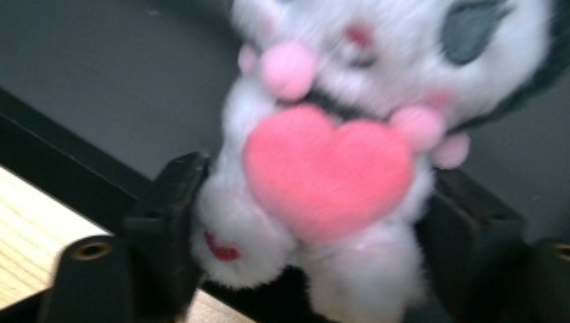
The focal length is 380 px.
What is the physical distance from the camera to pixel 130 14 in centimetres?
12.7

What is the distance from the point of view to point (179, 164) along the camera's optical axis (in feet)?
0.30

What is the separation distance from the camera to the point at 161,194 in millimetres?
78

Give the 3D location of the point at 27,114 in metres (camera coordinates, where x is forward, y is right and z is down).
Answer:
(0.128, -0.089, -0.016)

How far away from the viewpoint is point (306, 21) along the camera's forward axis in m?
0.07

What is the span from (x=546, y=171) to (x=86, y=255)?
0.439ft

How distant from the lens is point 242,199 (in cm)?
7.4

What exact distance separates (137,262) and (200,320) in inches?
2.73

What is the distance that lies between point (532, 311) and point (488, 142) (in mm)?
75

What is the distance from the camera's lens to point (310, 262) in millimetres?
76

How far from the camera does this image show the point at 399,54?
6.4 cm

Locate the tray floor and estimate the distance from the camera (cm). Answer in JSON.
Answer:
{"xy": [79, 63], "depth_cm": 12.7}

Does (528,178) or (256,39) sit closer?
(256,39)

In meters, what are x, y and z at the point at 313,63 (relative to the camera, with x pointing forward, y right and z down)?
(0.068, 0.005, -0.017)

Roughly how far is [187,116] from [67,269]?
0.242 feet

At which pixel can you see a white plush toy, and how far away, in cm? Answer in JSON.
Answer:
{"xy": [343, 175], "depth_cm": 6.9}

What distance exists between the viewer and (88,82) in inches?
5.02

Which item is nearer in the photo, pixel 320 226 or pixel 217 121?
pixel 320 226
